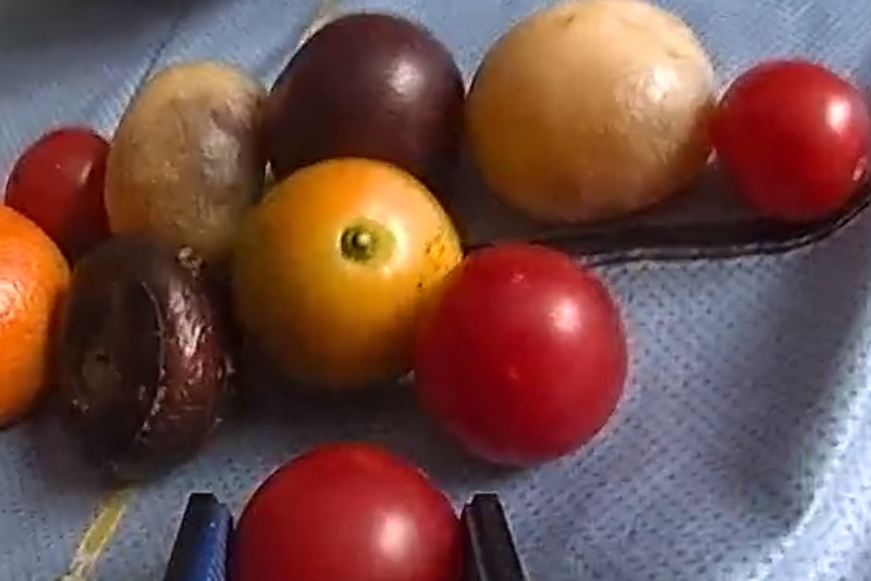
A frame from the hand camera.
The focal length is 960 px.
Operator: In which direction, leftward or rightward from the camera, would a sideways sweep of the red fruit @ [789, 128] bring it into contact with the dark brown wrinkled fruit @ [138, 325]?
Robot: leftward
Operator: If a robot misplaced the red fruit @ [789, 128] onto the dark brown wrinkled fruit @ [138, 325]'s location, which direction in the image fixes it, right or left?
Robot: right
